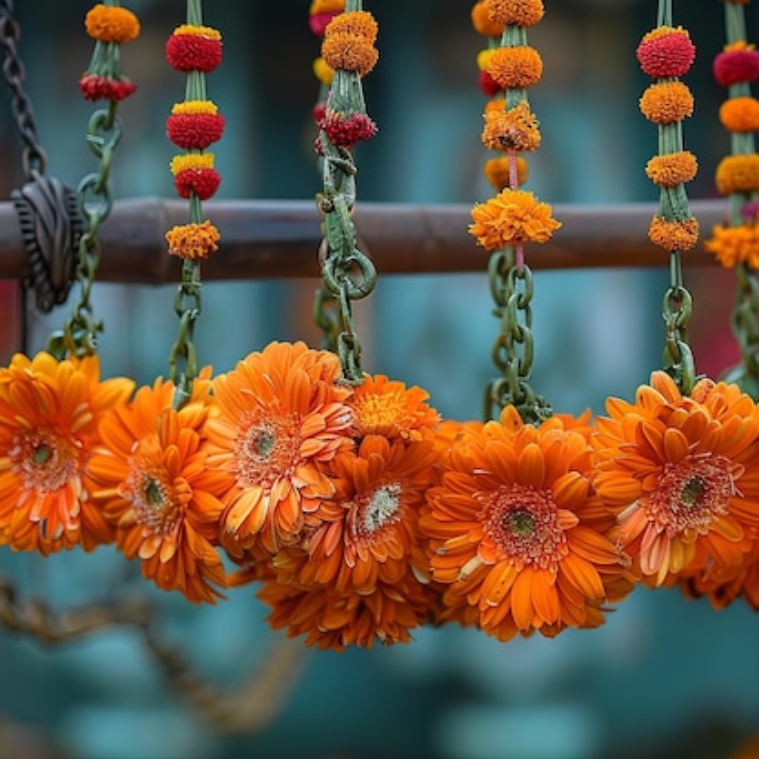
[request] Distance of pixel (725, 475) from camera < 200 cm?
A) Yes B) No
[reply] A)
[request] how far away is the orange gerbera flower near (523, 528) from the camera in this shot
A) 103.5 cm B) 59.6 cm C) 34.3 cm D) 19.7 cm
[reply] A)
[request] Give the depth of pixel (346, 434) relative to the camera.
A) 102.2 cm B) 189.9 cm C) 29.6 cm D) 55.0 cm
[reply] A)
